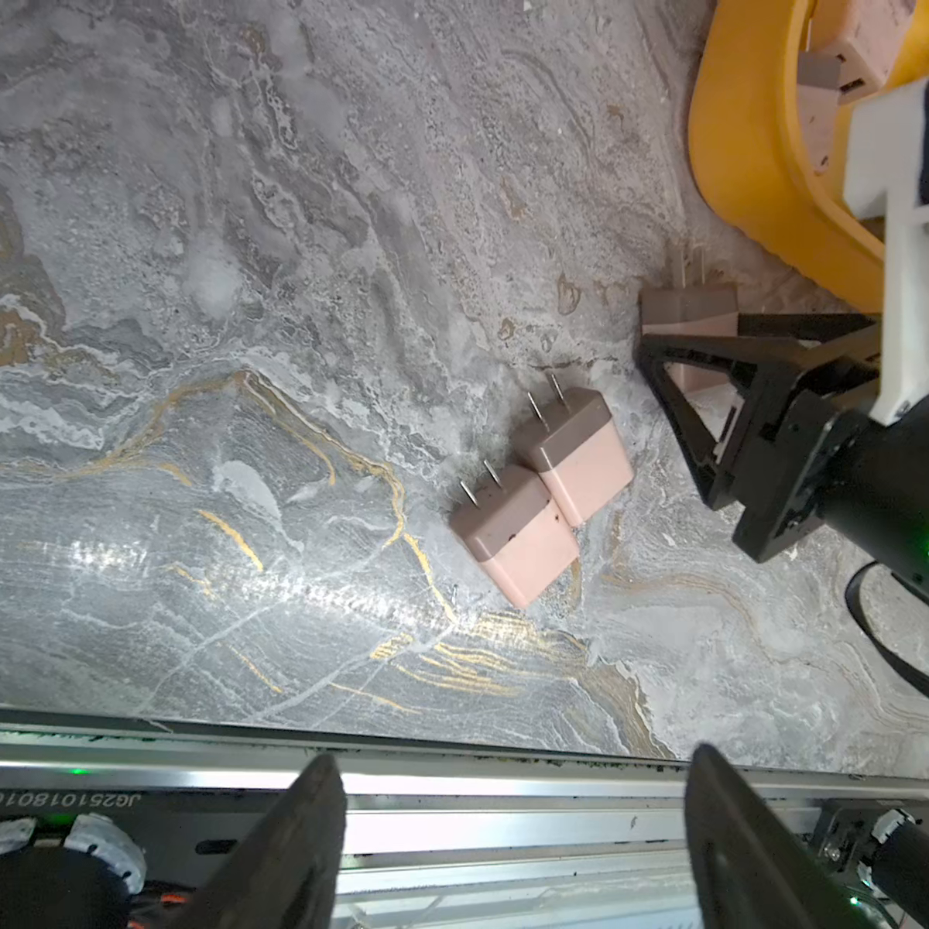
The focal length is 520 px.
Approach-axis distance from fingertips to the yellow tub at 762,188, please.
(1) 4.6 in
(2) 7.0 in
2

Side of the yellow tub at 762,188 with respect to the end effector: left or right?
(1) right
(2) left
1

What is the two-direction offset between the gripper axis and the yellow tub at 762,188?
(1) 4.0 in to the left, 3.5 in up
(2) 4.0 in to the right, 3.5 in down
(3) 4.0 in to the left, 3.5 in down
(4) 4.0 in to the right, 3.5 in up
4

